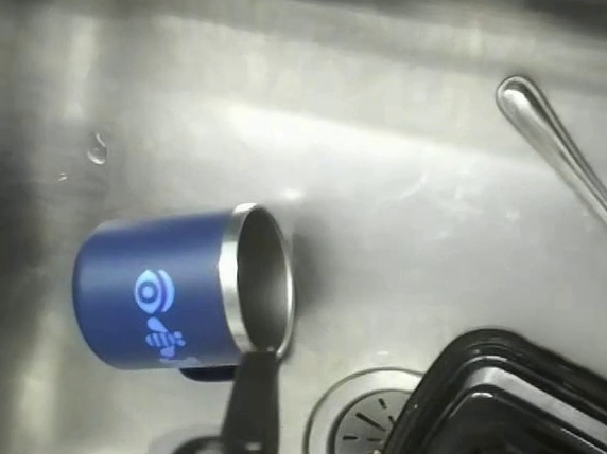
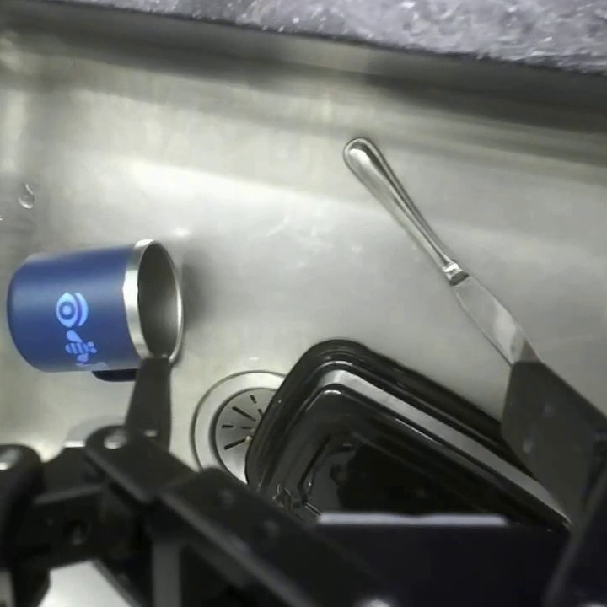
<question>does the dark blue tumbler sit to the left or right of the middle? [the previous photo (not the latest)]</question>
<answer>left</answer>
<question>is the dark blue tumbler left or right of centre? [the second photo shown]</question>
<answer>left</answer>
